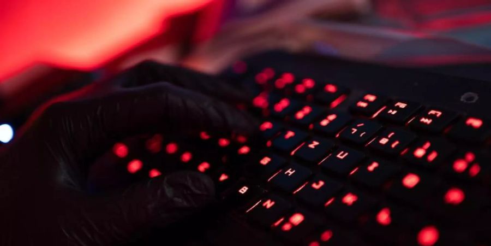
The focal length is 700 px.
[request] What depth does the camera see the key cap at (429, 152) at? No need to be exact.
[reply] around 22 centimetres
